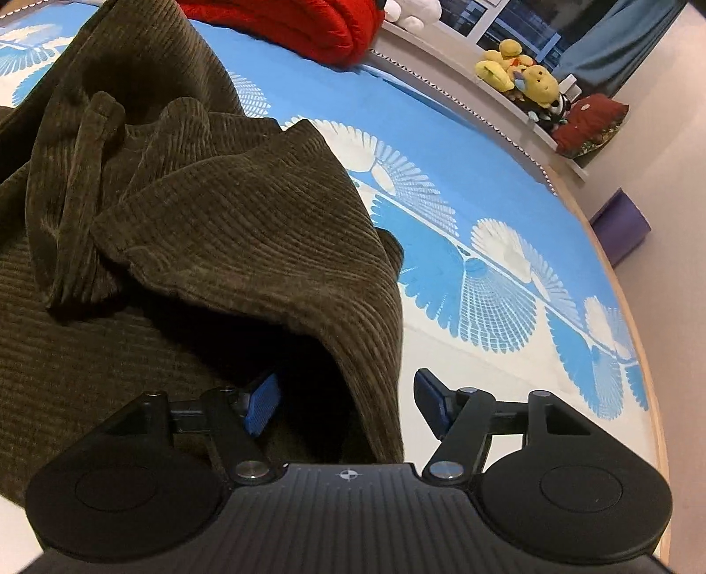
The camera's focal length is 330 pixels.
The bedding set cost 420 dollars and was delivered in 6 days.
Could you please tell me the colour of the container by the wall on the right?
Purple
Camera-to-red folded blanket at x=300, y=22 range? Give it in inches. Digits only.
21.4
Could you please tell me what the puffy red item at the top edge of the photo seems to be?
It seems to be a folded blanket or quilt.
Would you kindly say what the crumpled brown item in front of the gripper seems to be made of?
It seems to be made of a ribbed fabric like corduroy.
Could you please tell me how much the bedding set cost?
420 dollars
